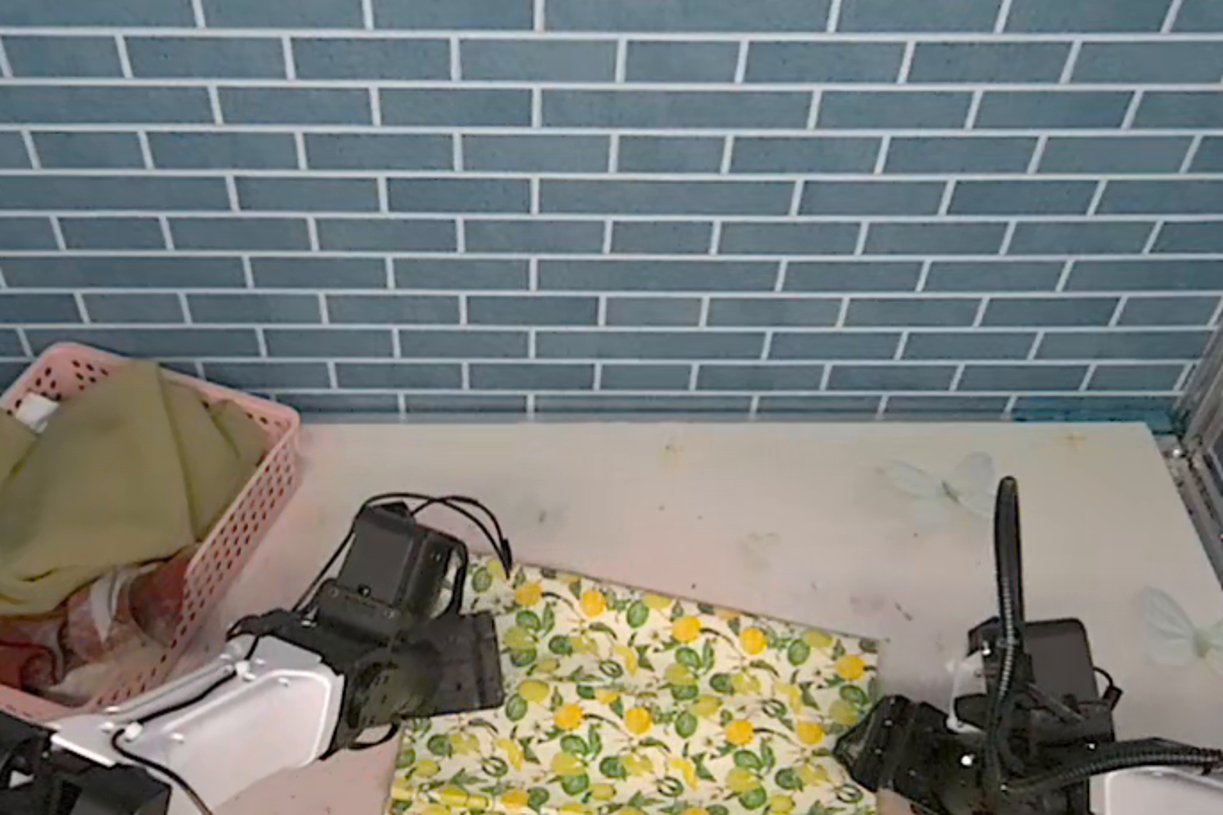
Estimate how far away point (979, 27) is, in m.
0.98
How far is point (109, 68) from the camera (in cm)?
100.1
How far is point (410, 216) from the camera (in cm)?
110.6
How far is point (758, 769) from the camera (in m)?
1.00
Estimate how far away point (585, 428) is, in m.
1.25
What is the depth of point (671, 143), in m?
1.05
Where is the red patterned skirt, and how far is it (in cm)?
(127, 614), 94.1 cm
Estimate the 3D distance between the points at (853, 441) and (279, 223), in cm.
56.1
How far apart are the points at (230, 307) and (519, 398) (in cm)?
28.4
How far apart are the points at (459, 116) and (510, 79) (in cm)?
5.5
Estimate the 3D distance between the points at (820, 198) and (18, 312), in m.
0.71
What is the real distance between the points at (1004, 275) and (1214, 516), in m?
0.33
